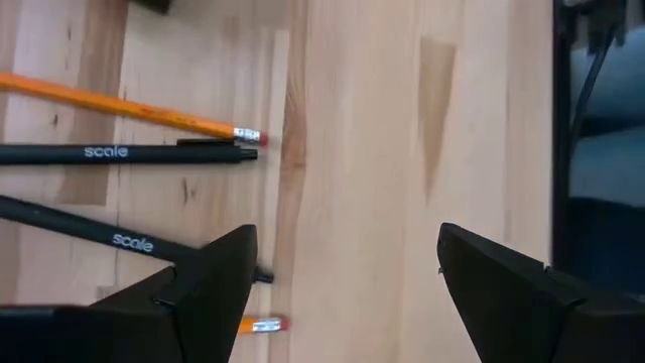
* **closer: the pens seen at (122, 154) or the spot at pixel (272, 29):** The pens seen at (122, 154)
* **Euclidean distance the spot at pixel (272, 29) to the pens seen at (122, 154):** 0.112 metres
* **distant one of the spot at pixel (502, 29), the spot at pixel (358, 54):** The spot at pixel (502, 29)
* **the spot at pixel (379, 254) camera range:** 0.216 metres
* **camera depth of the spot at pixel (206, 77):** 0.184 metres
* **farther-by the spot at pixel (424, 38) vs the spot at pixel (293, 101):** 0.036 metres
